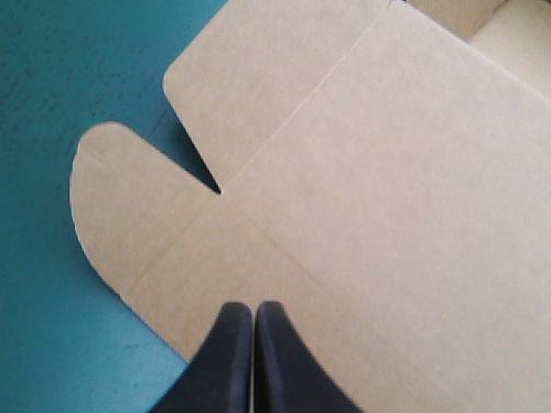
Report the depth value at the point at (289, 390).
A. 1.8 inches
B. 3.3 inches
B.
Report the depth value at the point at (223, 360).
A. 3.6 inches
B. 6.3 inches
A.
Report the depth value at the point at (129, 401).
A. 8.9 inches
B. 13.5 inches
B.
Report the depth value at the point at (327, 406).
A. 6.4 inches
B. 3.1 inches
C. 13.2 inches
B.
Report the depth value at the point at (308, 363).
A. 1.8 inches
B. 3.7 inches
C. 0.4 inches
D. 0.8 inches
B.
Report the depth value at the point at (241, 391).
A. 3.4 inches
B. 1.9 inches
A.
